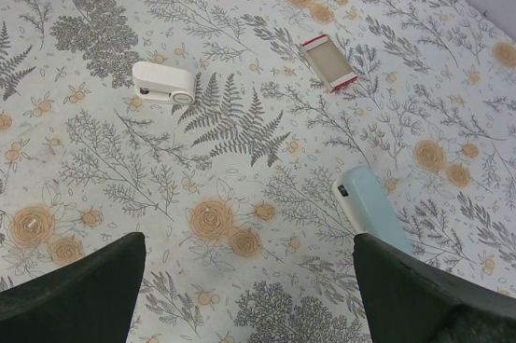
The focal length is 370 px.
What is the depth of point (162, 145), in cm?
38.7
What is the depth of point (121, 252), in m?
0.123
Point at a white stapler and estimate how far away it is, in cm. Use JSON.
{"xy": [159, 83], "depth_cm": 36.8}
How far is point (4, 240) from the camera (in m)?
0.342
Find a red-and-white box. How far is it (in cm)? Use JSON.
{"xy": [328, 62], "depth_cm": 44.0}
